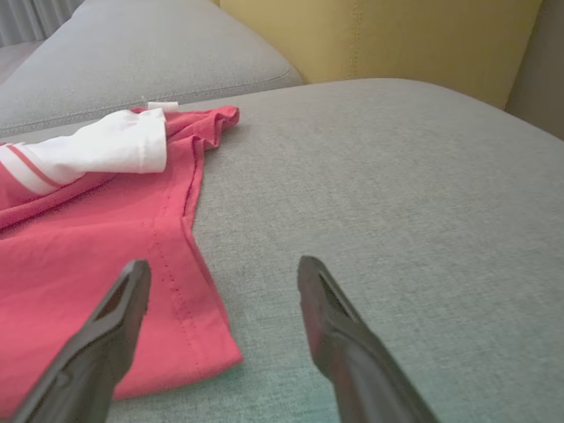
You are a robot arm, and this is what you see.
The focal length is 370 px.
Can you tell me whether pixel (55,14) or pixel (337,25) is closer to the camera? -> pixel (337,25)
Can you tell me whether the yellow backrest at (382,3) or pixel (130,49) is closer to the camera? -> the yellow backrest at (382,3)
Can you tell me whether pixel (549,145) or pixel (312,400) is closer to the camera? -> pixel (312,400)
